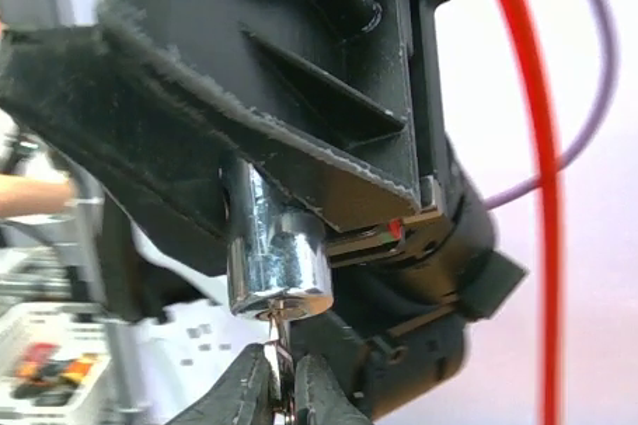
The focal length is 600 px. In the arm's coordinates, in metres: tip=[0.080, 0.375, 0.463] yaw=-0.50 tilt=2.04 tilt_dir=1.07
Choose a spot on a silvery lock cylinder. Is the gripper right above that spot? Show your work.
Silvery lock cylinder: pixel (279, 271)
Going straight down, the gripper lands at: (285, 360)
Gap right in the picture ~ 0.000 m
Gap up in the picture ~ -0.009 m, ignoring height (the point only appears above the landing spot because of the viewpoint)
Picture right, in the arm's axes = (cos(yaw), sin(yaw)) = (cos(-0.50), sin(-0.50)) = (0.878, -0.479)
Picture up, in the arm's axes = (-sin(yaw), cos(yaw)) = (0.479, 0.878)
Move = gap right * picture right + gap up * picture up = 0.000 * (0.878, -0.479) + (-0.009) * (0.479, 0.878) = (-0.004, -0.008) m
Target = tip + move = (0.080, 0.375) + (-0.004, -0.008) = (0.076, 0.367) m
Length of the move = sqrt((-0.004)**2 + (-0.008)**2) = 0.009 m
Lined up (within 0.02 m)? 0.009 < 0.02, so yes
